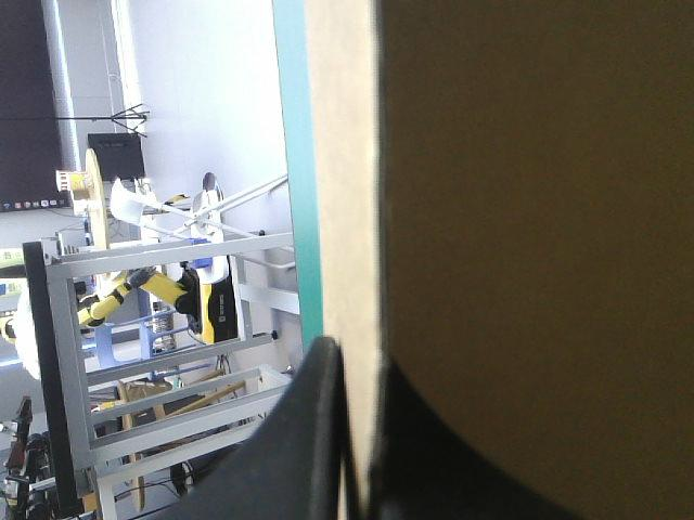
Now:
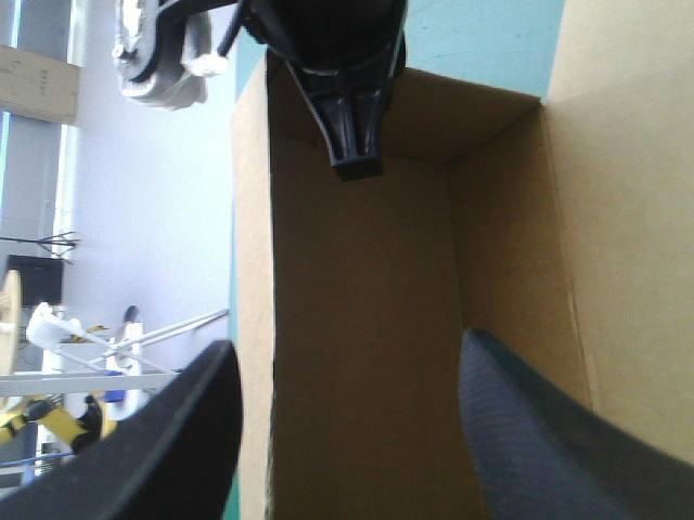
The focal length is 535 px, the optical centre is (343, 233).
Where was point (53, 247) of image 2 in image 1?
[126, 122]
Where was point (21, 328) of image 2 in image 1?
[106, 205]
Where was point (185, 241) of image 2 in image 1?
[248, 101]
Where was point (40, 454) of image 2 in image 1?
[154, 312]
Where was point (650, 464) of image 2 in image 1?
on the gripper
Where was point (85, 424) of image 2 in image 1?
[183, 285]
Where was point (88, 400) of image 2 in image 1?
[182, 264]
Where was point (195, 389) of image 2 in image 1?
on the gripper
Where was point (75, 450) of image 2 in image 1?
[178, 308]
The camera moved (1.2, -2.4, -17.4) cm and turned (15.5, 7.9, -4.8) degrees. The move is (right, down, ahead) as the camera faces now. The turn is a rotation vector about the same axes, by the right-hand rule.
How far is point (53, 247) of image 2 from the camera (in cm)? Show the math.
Match in image 1: (126, 122)
Lens distortion: small
With the camera's turn undone = (126, 122) rotated by (-15.5, -7.9, 4.8) degrees = (45, 244)
Disparity in x = 45 - 53 = -8 px, too small to triangulate
Depth by eye ≈ 495.2 cm
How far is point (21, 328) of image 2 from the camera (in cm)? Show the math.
Match in image 1: (106, 205)
Lens distortion: small
With the camera's turn undone = (106, 205) rotated by (-15.5, -7.9, 4.8) degrees = (3, 330)
Disparity in x = 3 - 21 = -18 px
Pixels from centre = 3 - 343 = -340 px
Depth = (focal length · move right - pixels from centre · move ahead) / disparity = (535 · 1.2 - (-340) · (-17.4)) / (-18) = (642 - 5916) / (-18) = -5274 / (-18) = 293.0 cm
